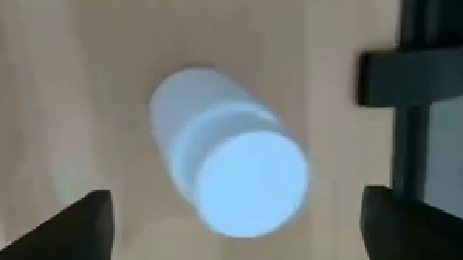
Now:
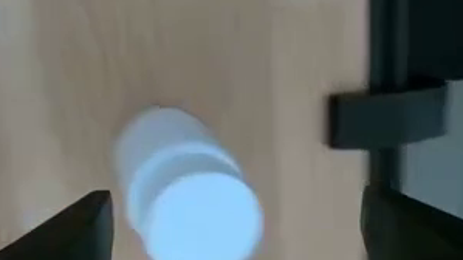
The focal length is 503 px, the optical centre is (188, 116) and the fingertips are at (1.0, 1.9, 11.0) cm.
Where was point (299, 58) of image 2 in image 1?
[333, 15]
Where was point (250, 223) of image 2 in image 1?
[298, 181]
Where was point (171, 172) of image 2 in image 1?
[217, 133]
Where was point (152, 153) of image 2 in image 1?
[193, 115]
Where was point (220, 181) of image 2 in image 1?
[268, 140]
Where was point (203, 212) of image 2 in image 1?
[251, 170]
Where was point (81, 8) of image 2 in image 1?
out of view
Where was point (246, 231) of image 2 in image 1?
[295, 189]
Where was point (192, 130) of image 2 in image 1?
[228, 90]
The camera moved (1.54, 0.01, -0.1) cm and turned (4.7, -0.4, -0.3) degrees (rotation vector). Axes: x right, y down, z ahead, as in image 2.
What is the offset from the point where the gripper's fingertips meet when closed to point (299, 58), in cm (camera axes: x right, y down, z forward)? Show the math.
Same point in image 1: (333, 15)
Lens distortion: small
Corrected for the turn = (333, 15) rotated by (-4.7, 0.4, 0.3) degrees = (335, 58)
Shift in x = 335 - 299 = 36 px
Pixels from centre = 335 - 188 = 147 px
Depth = (focal length * move right - pixels from centre * move ahead) / shift = (503 * 1.54 - 147 * (-0.1)) / 36 = (774.62 - (-14.7)) / 36 = 789.32 / 36 = 21.9 cm
Right of the camera = (x - centre x) * depth / focal length = (299 - 188) * 21.9 / 503 = 4.8 cm
Down from the camera = (y - centre y) * depth / focal length = (58 - 116) * 21.9 / 503 = -2.5 cm
Offset = (right, down, depth) - fingertips = (4.8, -2.5, 21.9) - (1.0, 1.9, 11.0) = (3.8, -4.4, 10.9) cm
Between the fingers? no
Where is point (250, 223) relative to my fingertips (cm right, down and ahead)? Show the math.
Same point in image 1: (298, 181)
Lens distortion: small
Corrected for the turn = (298, 181) rotated by (-4.7, 0.4, 0.3) degrees = (303, 224)
Shift in x = 303 - 250 = 53 px
Pixels from centre = 303 - 188 = 115 px
Depth = (focal length * move right - pixels from centre * move ahead) / shift = (503 * 1.54 - 115 * (-0.1)) / 53 = (774.62 - (-11.5)) / 53 = 786.12 / 53 = 14.8 cm
Right of the camera = (x - centre x) * depth / focal length = (250 - 188) * 14.8 / 503 = 1.8 cm
Down from the camera = (y - centre y) * depth / focal length = (223 - 116) * 14.8 / 503 = 3.1 cm
Offset = (right, down, depth) - fingertips = (1.8, 3.1, 14.8) - (1.0, 1.9, 11.0) = (0.8, 1.2, 3.8) cm
Between the fingers? no
